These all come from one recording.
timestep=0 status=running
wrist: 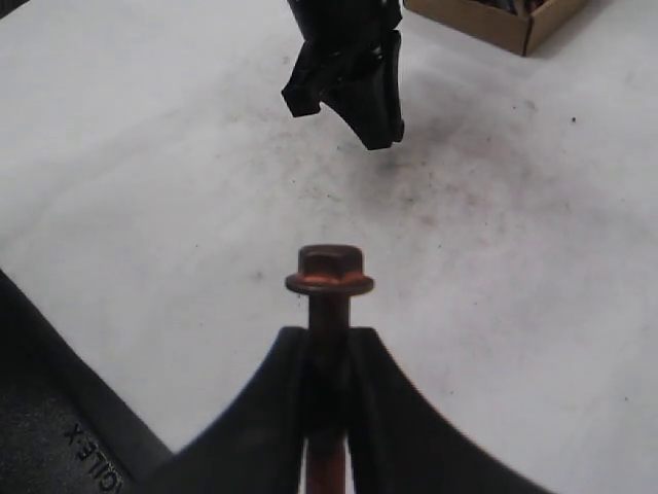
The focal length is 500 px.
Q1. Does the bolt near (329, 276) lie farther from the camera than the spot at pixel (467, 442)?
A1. yes

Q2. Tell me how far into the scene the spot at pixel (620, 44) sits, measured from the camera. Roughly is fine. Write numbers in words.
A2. four hundred forty-nine millimetres

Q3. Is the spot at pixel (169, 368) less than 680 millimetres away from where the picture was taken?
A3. yes

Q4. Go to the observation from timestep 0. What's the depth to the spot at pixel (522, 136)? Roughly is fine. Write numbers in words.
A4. four hundred thirteen millimetres

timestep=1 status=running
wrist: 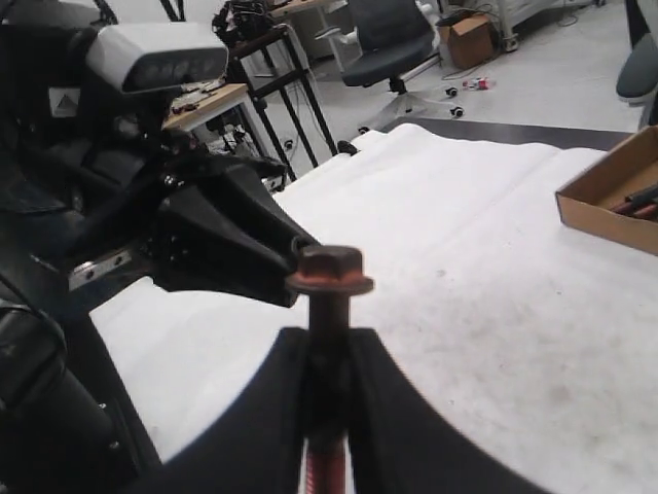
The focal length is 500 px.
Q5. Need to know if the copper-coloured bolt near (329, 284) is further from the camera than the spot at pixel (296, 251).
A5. no

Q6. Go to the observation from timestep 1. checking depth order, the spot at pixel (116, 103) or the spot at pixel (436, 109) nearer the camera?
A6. the spot at pixel (116, 103)

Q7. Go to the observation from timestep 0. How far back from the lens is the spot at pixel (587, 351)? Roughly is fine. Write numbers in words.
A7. three hundred eleven millimetres

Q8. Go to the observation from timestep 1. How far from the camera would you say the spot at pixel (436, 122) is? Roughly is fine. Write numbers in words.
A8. nine hundred thirteen millimetres

